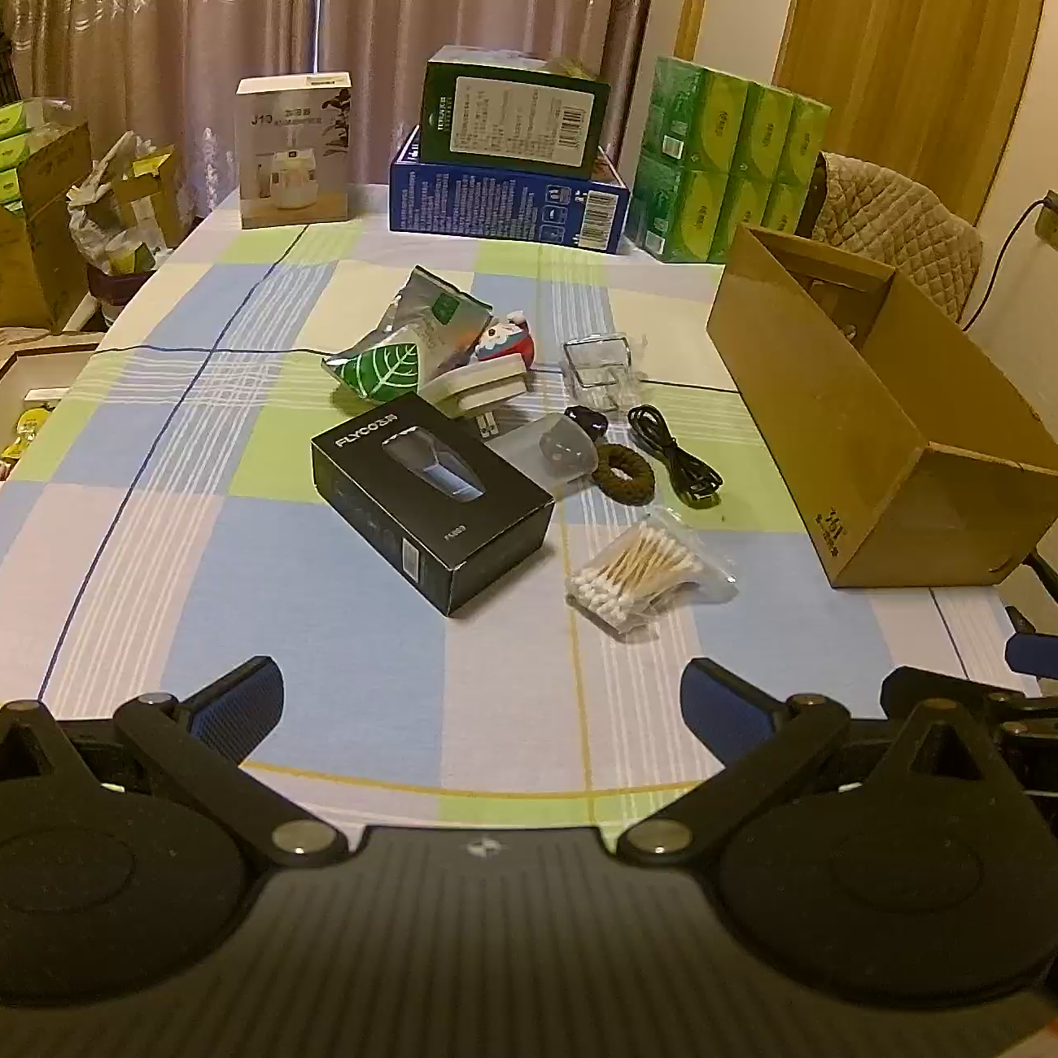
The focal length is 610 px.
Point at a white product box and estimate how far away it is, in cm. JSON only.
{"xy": [292, 151], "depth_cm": 59.6}
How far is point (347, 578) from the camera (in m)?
0.344
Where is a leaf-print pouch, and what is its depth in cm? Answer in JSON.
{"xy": [382, 371], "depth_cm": 43.5}
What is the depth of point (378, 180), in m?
1.512
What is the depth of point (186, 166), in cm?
139.5
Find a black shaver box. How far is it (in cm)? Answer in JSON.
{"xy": [430, 501], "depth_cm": 32.9}
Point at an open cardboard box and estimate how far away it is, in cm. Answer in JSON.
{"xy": [882, 432], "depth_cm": 31.9}
